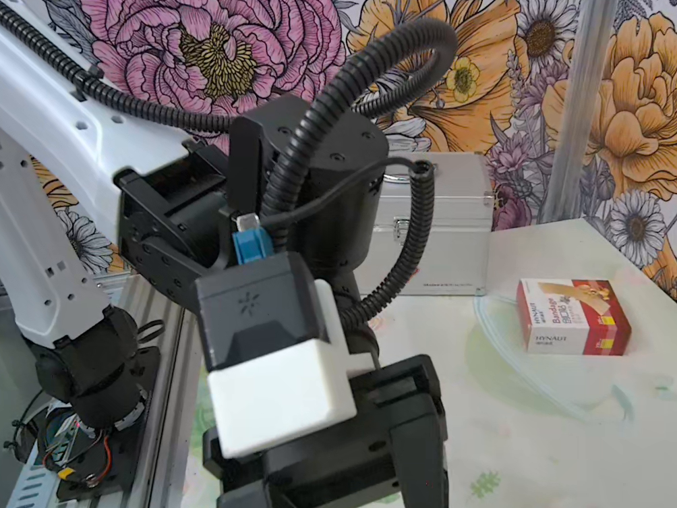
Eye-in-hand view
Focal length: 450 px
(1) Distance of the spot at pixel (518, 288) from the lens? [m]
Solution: I'd say 0.652 metres.
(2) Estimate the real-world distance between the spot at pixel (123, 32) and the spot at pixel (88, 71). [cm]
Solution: Approximately 43.6 centimetres.
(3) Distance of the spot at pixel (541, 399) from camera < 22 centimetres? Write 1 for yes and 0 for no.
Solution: 0
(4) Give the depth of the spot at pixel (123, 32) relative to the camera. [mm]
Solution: The depth is 683 millimetres.
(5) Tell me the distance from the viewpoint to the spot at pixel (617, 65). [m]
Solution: I'd estimate 0.693 metres.
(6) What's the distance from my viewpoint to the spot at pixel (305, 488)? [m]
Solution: Estimated at 0.201 metres.
